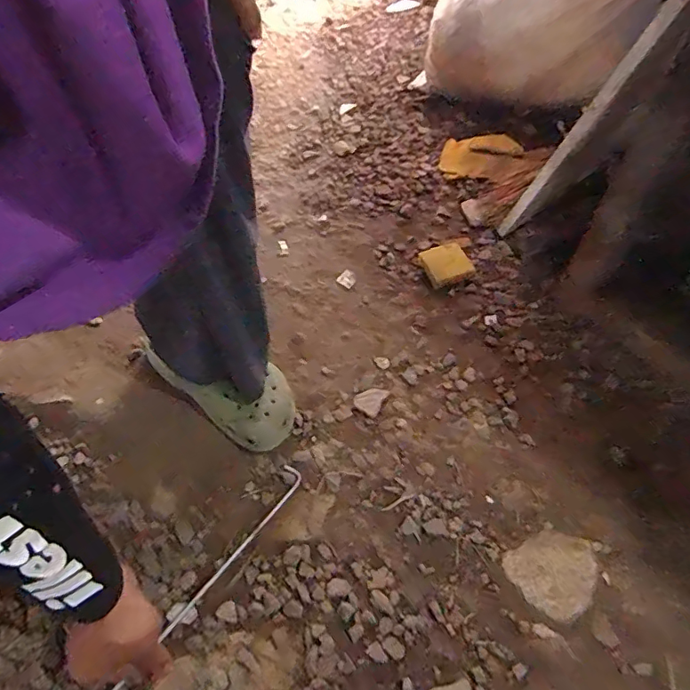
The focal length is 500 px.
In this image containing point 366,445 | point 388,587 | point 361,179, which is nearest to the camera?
point 388,587

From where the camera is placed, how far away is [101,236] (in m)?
0.232

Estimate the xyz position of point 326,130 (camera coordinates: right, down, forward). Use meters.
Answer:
(-0.042, -0.499, 1.163)

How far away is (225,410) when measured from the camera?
71.4cm

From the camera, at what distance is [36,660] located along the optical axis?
1.879ft

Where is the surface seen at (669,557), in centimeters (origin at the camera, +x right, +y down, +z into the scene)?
(41.0, 26.8, 63.4)

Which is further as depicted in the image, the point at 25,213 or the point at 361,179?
the point at 361,179

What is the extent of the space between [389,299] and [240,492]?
0.408m

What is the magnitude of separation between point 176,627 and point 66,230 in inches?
20.72

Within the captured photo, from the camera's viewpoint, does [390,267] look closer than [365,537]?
No

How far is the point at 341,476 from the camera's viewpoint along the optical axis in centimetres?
69.6

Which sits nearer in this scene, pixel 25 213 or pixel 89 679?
pixel 25 213

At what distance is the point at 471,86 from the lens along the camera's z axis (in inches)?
41.93

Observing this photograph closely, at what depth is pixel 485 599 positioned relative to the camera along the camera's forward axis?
0.612m

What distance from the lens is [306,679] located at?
555 mm

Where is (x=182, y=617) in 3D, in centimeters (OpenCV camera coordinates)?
(-19.2, 32.2, 59.1)

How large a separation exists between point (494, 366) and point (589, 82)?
0.621m

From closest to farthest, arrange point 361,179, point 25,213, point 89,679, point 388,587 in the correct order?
point 25,213 < point 89,679 < point 388,587 < point 361,179

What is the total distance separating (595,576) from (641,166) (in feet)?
1.875

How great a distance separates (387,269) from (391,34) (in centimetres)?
88.5

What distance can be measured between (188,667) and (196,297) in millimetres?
417

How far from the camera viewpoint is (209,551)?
640mm

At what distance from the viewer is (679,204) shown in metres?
0.715
